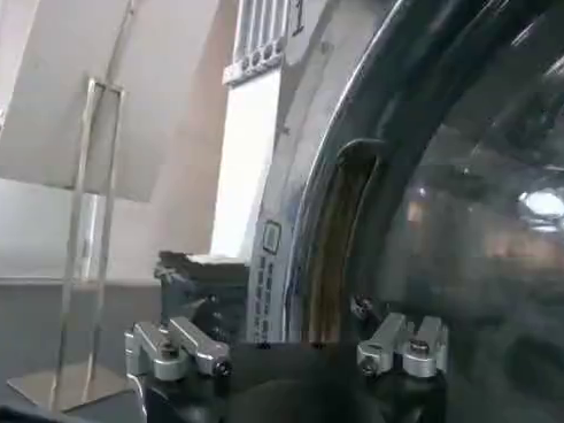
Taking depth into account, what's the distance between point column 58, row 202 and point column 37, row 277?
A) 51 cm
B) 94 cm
A
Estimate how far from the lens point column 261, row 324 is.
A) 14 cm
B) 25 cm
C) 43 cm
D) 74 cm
B
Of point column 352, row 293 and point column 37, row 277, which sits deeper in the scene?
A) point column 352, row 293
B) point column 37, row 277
B
